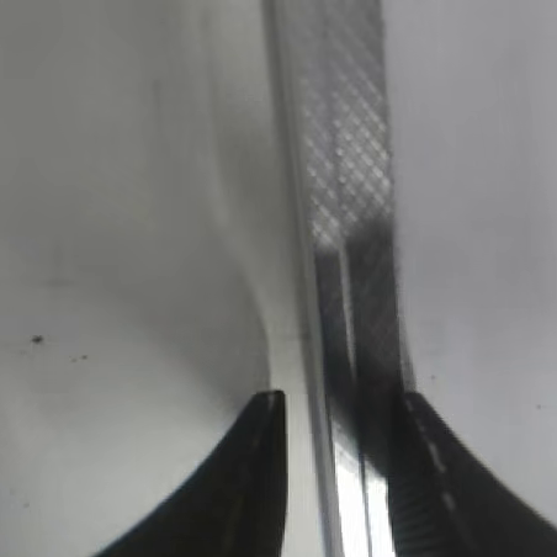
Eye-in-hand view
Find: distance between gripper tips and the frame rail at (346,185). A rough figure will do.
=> That's about 5 cm.
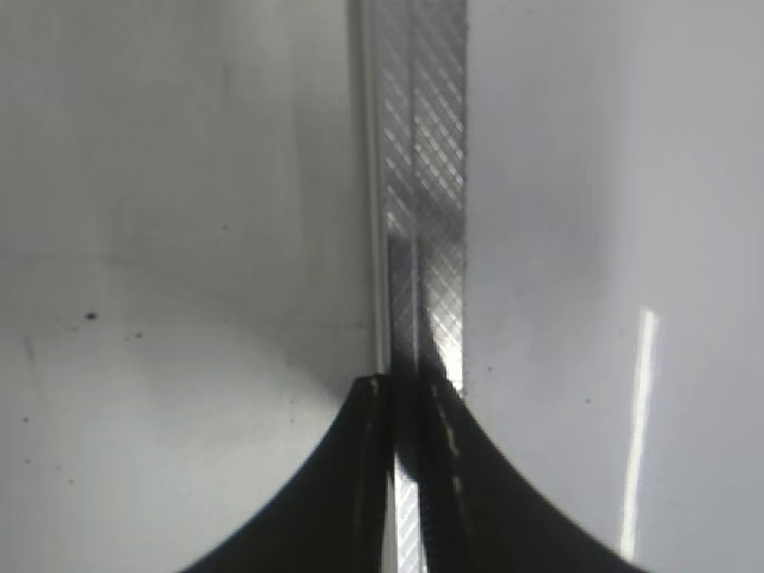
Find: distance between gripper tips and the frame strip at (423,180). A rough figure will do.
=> That's about 5 cm.
